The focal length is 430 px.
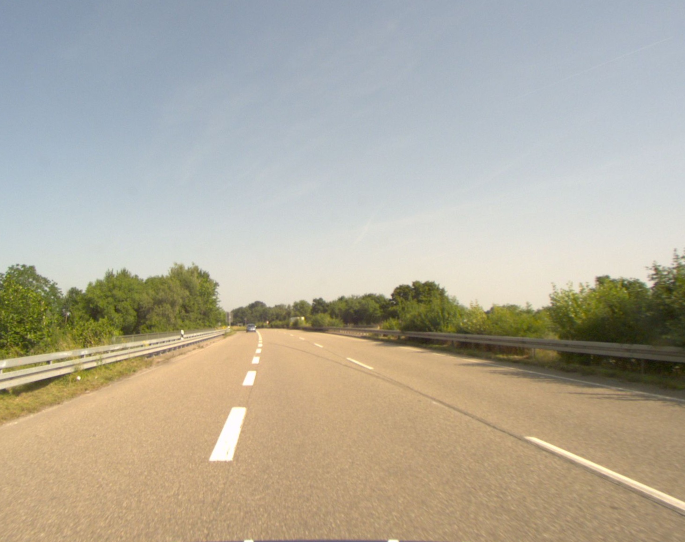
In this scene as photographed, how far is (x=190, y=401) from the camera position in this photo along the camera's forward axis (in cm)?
861

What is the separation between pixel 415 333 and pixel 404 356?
6116mm

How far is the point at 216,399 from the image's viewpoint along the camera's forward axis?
8.80 meters

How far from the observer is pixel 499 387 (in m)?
10.6

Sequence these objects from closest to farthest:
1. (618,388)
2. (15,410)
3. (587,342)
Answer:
1. (15,410)
2. (618,388)
3. (587,342)

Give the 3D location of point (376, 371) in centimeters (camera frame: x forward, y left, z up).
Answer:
(1382, -93, -319)

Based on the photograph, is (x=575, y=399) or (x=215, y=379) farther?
(x=215, y=379)

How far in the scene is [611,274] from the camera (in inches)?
1727

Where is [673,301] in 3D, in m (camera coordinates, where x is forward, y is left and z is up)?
(10.08, -6.27, -0.70)

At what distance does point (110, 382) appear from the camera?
35.8 feet

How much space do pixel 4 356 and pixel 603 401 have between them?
49.0 ft

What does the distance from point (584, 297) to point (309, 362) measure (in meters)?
8.87

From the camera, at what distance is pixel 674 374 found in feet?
34.1

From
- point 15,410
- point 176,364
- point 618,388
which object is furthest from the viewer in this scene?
point 176,364

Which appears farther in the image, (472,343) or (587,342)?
(472,343)

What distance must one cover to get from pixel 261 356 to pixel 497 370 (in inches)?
438

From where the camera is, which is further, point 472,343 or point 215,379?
point 472,343

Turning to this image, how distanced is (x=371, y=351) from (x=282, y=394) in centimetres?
1216

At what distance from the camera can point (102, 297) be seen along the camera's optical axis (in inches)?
2130

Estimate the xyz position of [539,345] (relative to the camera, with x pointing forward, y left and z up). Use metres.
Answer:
(14.00, -5.52, -2.26)

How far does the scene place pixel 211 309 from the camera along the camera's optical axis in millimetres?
60762

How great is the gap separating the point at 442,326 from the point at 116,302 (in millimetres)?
48056

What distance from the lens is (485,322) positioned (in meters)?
18.4
